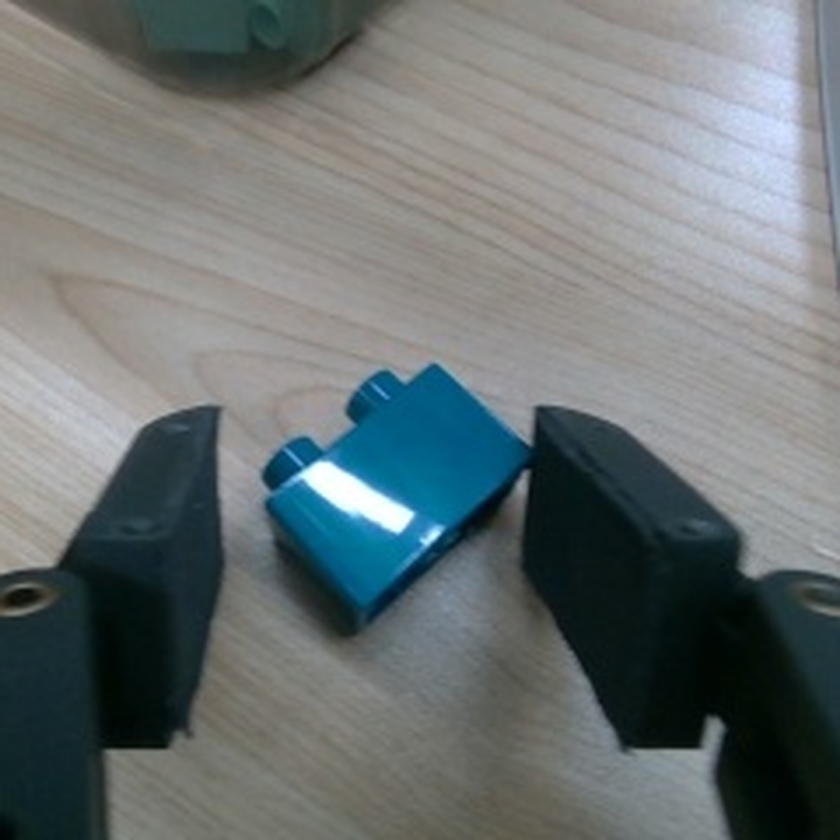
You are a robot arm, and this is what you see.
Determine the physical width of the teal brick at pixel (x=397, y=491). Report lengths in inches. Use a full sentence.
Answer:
The breadth of the teal brick at pixel (x=397, y=491) is about 0.7 in.
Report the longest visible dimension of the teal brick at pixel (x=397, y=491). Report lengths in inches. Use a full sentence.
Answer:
Tip to tip, the teal brick at pixel (x=397, y=491) measures about 1.2 in.
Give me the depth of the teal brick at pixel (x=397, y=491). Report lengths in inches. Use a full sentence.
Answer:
From where the picture was taken, the teal brick at pixel (x=397, y=491) is about 3.6 in away.
